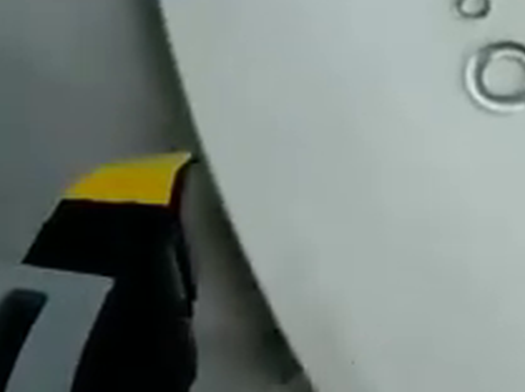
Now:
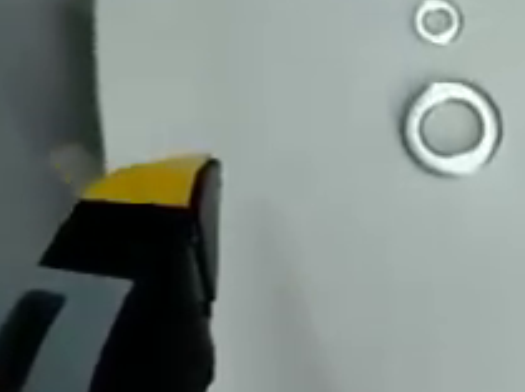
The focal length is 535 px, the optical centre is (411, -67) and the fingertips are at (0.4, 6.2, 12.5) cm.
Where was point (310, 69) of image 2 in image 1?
[380, 65]
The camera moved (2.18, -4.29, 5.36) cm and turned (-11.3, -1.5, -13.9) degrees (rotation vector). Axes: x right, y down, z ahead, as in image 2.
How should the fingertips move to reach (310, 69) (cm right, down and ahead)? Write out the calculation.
Match in image 1: (380, 65)
Lens distortion: small
Corrected for the turn = (380, 65) rotated by (11.3, 1.5, 13.9) degrees = (377, -51)
Shift in y = -51 - 69 = -120 px
Pixels from centre = -51 - (-67) = 16 px
Depth = (focal length * move down - pixels from centre * move ahead) / shift = (535 * (-4.29) - 16 * 5.36) / (-120) = (-2295.15 - 85.76) / (-120) = -2380.91 / (-120) = 19.8 cm
Right of the camera: about -3.9 cm
Down from the camera: about 5.2 cm
Offset = (right, down, depth) - fingertips = (-3.9, 5.2, 19.8) - (0.4, 6.2, 12.5) = (-4.3, -1.0, 7.3) cm
Between the fingers? no
